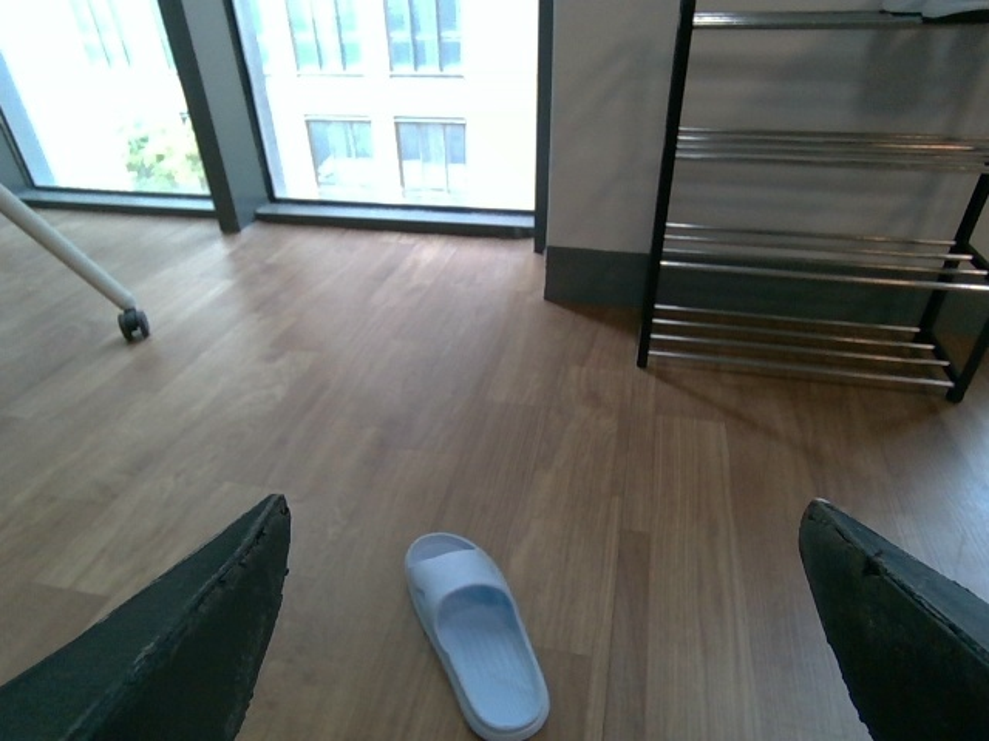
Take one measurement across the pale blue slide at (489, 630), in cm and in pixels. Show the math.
Real span ~ 9.2 cm
Endpoints: (437, 655), (520, 616)
Span in the image = sqrt((520 - 437)**2 + (655 - 616)**2) = 92 px
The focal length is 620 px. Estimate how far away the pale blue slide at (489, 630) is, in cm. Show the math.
Depth = focal length * real span / span in the image = 620 * 9.2 / 92 = 62.0 cm
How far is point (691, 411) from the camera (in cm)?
97.3
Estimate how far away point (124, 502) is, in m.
0.813
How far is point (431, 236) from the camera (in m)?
1.654
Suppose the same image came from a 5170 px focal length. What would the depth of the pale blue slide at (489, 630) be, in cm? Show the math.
Depth = focal length * real span / span in the image = 5170 * 9.2 / 92 = 517.0 cm
